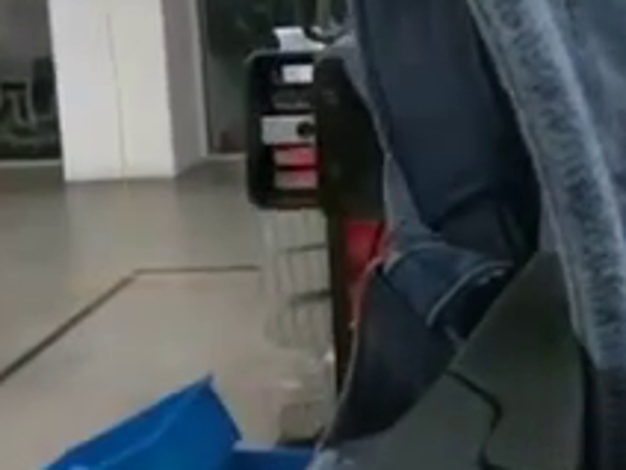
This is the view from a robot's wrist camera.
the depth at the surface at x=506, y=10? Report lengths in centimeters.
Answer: 8.7 centimeters
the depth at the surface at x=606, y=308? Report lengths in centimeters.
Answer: 8.1 centimeters
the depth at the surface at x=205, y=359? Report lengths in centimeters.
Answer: 389.0 centimeters
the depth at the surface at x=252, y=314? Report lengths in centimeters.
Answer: 431.1 centimeters
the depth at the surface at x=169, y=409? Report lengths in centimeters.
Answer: 267.4 centimeters
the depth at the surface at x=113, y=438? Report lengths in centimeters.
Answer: 267.7 centimeters
